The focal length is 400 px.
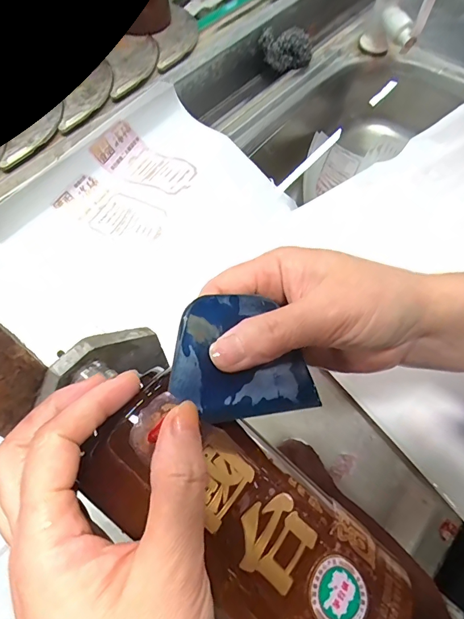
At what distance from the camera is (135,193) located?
43.8 centimetres

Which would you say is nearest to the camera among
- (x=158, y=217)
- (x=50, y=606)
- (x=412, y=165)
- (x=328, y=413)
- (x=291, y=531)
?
(x=50, y=606)

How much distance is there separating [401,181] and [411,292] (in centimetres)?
36.8

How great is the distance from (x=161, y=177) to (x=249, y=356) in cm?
32.1

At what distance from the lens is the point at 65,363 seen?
0.211 m

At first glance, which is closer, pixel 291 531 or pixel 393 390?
pixel 291 531

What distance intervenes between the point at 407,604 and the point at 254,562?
77 mm

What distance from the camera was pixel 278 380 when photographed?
0.200 metres

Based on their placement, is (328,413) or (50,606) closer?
(50,606)

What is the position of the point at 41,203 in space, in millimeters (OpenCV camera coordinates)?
(-196, -108, 414)

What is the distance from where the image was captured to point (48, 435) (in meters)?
0.160

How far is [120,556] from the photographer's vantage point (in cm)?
14.7

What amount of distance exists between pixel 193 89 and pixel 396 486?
0.474 metres

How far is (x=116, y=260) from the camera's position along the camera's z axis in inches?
15.66

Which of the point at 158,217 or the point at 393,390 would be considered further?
the point at 158,217

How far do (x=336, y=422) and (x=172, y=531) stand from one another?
0.211 m

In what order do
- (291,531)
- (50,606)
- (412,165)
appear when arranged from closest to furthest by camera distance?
(50,606) → (291,531) → (412,165)

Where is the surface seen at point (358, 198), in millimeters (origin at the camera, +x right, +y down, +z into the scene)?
(169, -148, 538)

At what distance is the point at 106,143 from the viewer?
0.439 metres

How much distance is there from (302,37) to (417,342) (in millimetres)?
459

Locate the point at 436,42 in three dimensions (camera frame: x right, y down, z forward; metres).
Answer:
(0.319, -0.415, 0.628)

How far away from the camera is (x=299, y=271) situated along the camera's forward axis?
0.682ft

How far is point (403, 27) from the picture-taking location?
48.7 cm
